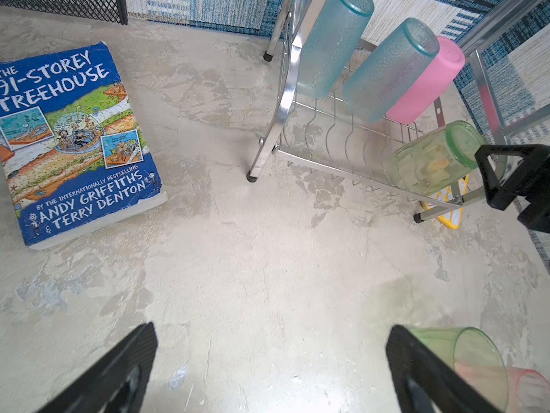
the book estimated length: 201 millimeters
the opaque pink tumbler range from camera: 330 millimeters
